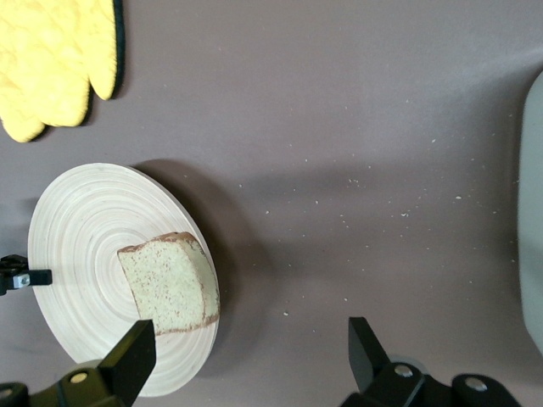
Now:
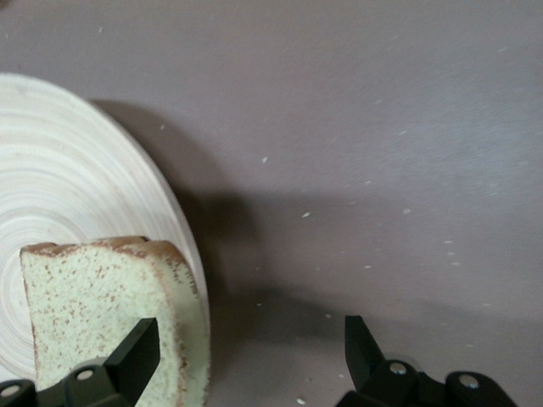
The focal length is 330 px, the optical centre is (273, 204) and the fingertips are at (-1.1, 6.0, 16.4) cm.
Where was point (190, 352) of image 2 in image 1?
[204, 281]
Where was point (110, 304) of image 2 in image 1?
[166, 268]
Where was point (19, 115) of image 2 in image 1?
[101, 181]
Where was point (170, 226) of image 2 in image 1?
[185, 223]
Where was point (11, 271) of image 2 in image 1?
[113, 265]
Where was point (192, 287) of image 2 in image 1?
[200, 251]
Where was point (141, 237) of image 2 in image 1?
[174, 232]
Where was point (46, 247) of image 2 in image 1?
[129, 247]
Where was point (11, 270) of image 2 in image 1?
[113, 265]
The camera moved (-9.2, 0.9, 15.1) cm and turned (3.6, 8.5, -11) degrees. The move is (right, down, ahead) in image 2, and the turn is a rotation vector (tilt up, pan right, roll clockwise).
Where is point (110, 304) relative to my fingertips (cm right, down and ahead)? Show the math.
In image 1: (166, 268)
Lens distortion: small
Corrected for the turn = (166, 268) rotated by (-3.6, -8.5, 11) degrees = (94, 266)
Parallax in y = 266 − 304 = -38 px
Pixels from centre = 266 − 204 = 62 px
Depth = (focal length × move down − pixels from centre × move ahead) ÷ parallax = (330 × 0.9 − 62 × 15.1) ÷ (-38) = (297 − 936.2) ÷ (-38) = -639.2 ÷ (-38) = 16.8 cm
Right of the camera = (x − centre x) × depth ÷ focal length = (110 − 273) × 16.8 ÷ 330 = -8.3 cm
Down from the camera = (y − centre y) × depth ÷ focal length = (304 − 204) × 16.8 ÷ 330 = 5.1 cm
From the fingertips = (right, down, depth) − fingertips = (-8.3, 5.1, 16.8) − (-1.1, 6.0, 16.4) = (-7.2, -0.9, 0.4) cm
Is that point where the fingertips would close? no
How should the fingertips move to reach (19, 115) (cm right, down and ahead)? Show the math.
In image 1: (101, 181)
Lens distortion: small
Corrected for the turn = (101, 181) rotated by (-3.6, -8.5, 11) degrees = (41, 160)
Parallax in y = 160 − 115 = 45 px
Pixels from centre = 160 − 204 = -44 px
Depth = (focal length × move down − pixels from centre × move ahead) ÷ parallax = (330 × 0.9 − (-44) × 15.1) ÷ 45 = (297 − (-664.4)) ÷ 45 = 961.4 ÷ 45 = 21.4 cm
Right of the camera ≈ -16.7 cm
Down from the camera ≈ -5.9 cm
From the fingertips = (right, down, depth) − fingertips = (-16.7, -5.9, 21.4) − (-1.1, 6.0, 16.4) = (-15.6, -11.9, 5.0) cm
Is that point where the fingertips would close? no
